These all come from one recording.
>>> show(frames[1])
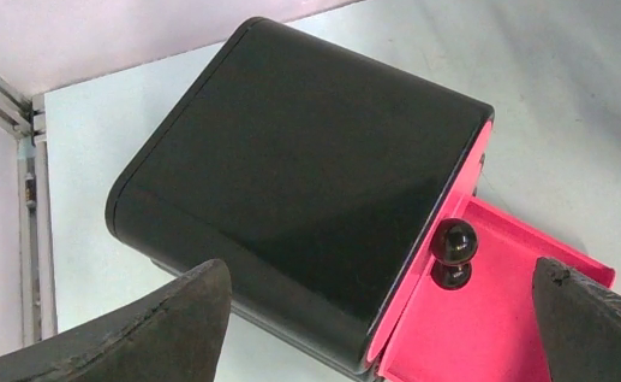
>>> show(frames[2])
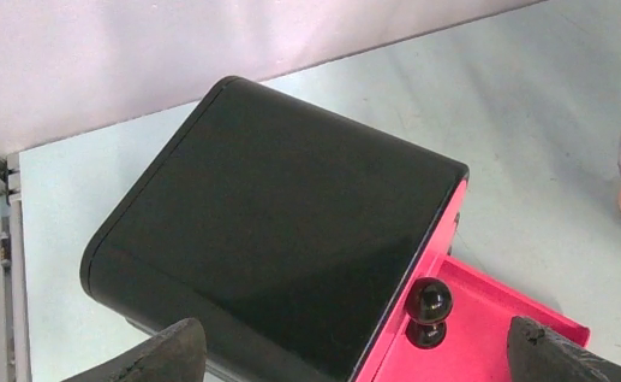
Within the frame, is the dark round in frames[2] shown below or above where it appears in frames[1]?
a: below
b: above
a
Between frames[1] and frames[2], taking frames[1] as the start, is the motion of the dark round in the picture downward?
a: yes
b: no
a
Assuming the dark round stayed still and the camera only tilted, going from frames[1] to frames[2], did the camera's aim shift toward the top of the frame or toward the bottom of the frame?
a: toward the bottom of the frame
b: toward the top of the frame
b
